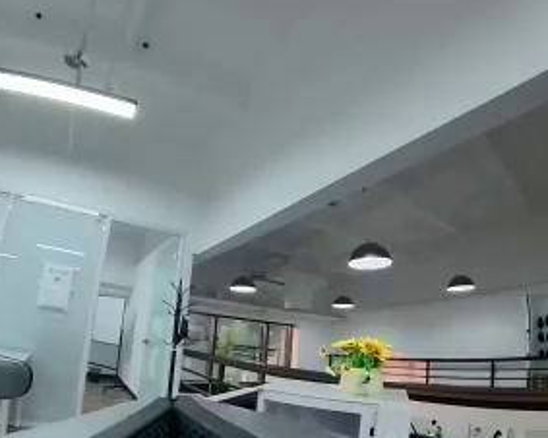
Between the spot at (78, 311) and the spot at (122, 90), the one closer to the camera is the spot at (78, 311).
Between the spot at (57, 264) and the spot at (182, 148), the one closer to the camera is the spot at (57, 264).
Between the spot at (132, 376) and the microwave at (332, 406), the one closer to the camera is the microwave at (332, 406).
